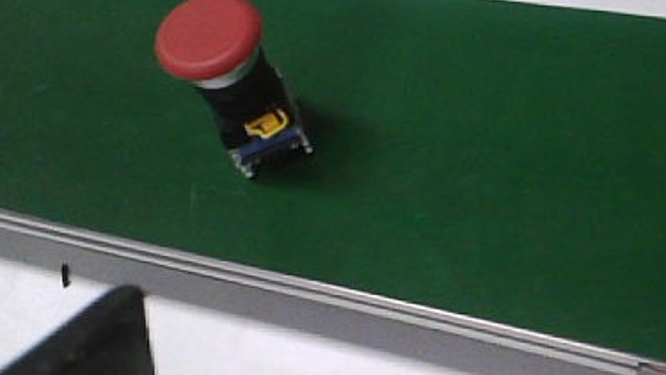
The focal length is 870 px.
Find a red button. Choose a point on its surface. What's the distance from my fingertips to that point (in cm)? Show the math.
Where the fingertips would meet: pixel (461, 344), depth: about 11.7 cm
Red button: pixel (214, 31), depth: about 30.1 cm
Forward = object depth - fingertip depth = 30.1 - 11.7 = 18.4 cm
Right of the fingertips: about -8.0 cm
Down from the fingertips: about -5.7 cm
Total distance = sqrt(forward^2 + right^2 + down^2) = sqrt(18.4^2 + (-8.0)^2 + (-5.7)^2) = 20.9 cm
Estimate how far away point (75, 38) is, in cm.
42.1
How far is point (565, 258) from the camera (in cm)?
31.5
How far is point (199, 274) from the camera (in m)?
0.348
